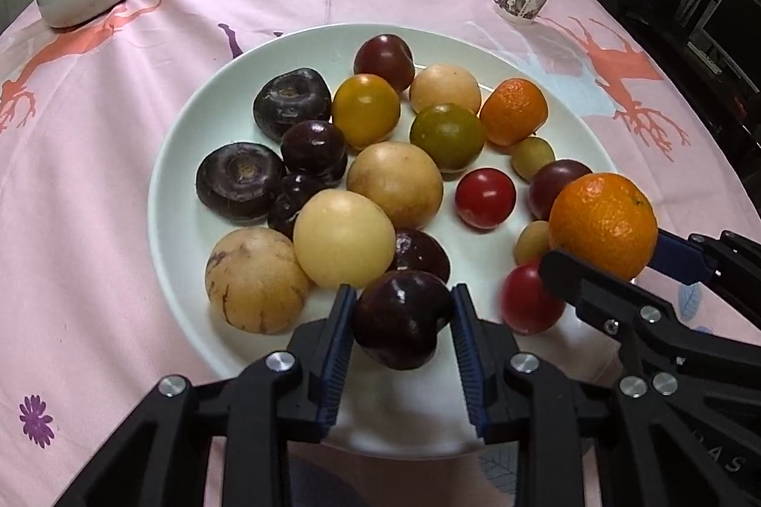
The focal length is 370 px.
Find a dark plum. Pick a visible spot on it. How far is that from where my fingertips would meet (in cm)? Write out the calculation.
Where the fingertips would meet: pixel (401, 295), depth ≈ 13.1 cm
Dark plum: pixel (400, 319), depth ≈ 10.1 cm
Ahead = object depth − fingertip depth = 10.1 − 13.1 = -3.0 cm
Right of the fingertips ≈ 0.0 cm
Down from the fingertips ≈ -0.1 cm
Total distance = √(ahead² + right² + down²) = √((-3.0)² + 0.0² + (-0.1)²) = 3.0 cm
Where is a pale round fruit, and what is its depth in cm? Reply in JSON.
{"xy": [342, 238], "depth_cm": 12.7}
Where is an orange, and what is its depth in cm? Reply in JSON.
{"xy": [602, 224], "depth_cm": 11.5}
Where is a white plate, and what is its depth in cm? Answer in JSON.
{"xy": [183, 155], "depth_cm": 15.6}
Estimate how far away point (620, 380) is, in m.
0.07
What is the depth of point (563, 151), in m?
0.23
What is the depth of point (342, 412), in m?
0.12
